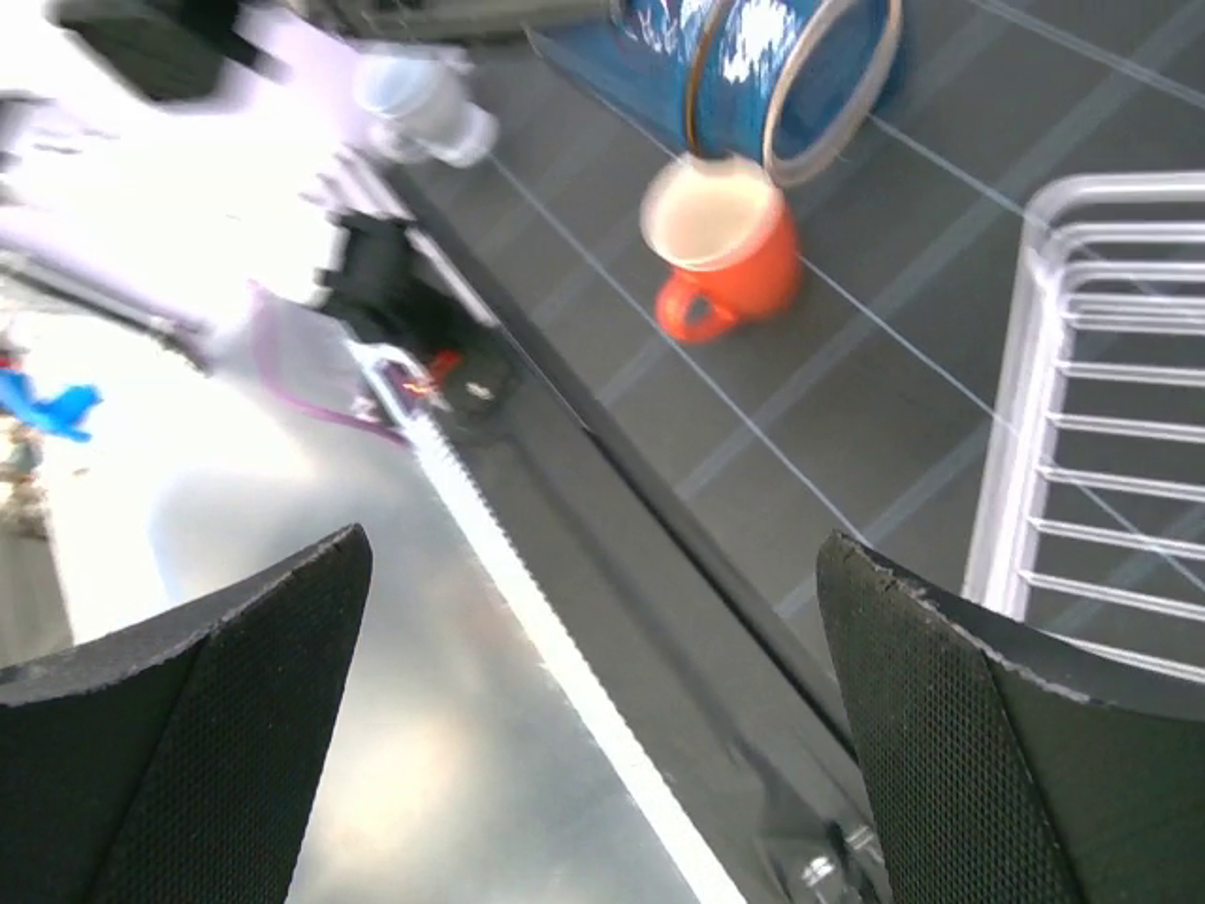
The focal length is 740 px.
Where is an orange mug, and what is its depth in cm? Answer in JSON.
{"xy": [718, 221], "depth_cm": 49.7}
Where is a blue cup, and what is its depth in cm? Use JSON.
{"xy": [784, 74], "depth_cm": 16.2}
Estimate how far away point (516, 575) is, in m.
0.57
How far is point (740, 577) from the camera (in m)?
0.49
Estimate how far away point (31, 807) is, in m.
0.06
